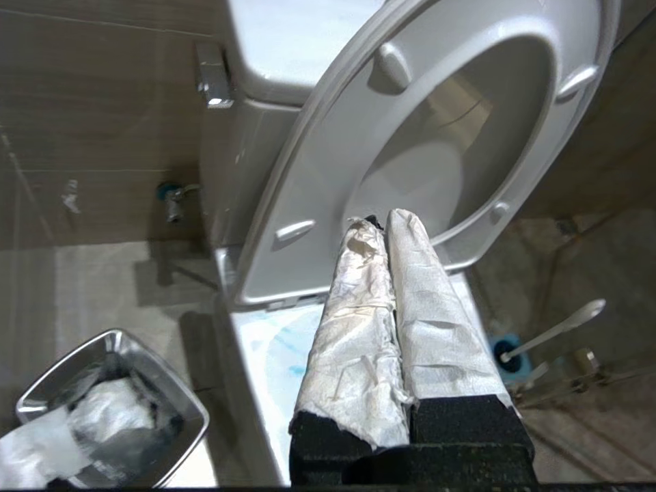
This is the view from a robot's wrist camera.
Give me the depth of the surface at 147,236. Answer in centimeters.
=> 108.1
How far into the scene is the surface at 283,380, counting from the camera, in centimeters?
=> 59.9
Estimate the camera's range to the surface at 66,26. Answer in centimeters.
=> 58.6
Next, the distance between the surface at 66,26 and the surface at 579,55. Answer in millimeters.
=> 615
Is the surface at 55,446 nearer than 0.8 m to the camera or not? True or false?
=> True
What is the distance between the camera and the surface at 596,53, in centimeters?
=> 42.7
